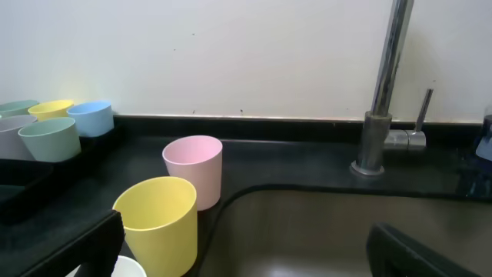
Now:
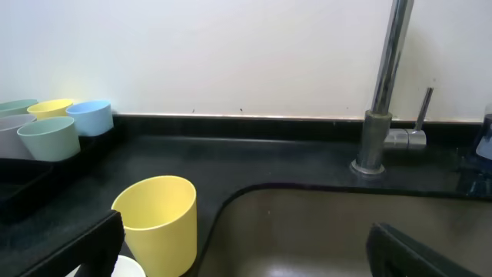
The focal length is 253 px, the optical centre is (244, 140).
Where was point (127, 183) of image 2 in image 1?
[128, 184]
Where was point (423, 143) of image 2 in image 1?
[423, 144]
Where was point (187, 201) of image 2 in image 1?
[188, 202]
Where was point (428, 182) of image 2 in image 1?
[428, 183]
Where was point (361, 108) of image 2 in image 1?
[361, 109]
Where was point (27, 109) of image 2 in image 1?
[28, 110]
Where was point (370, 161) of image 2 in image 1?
[370, 163]
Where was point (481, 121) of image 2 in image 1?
[481, 122]
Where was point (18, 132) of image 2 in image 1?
[19, 133]
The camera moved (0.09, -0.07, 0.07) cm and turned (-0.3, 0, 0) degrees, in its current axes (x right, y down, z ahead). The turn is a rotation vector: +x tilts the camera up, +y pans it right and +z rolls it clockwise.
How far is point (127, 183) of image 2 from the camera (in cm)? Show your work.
Match in image 1: (128, 184)
Lens distortion: small
With the camera's turn undone = (128, 184) rotated by (0.3, 0, 0) degrees = (128, 183)
Shift in x = 128 − 127 = 1 px, too small to triangulate
Depth by eye ≈ 39.1 cm
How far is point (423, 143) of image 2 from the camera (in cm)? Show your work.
Match in image 1: (423, 144)
Lens distortion: small
With the camera's turn undone = (423, 144) rotated by (0.3, 0, 0) degrees = (423, 143)
Shift in x = 423 − 423 = 0 px, too small to triangulate
Depth by eye ≈ 36.2 cm
